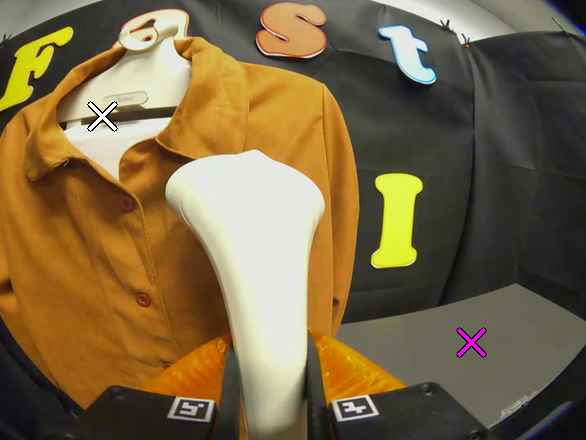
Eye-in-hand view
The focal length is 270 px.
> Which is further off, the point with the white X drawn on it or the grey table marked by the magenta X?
Looks like the grey table marked by the magenta X.
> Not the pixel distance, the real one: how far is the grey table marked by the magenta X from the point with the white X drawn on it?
Estimated: 56.5 cm.
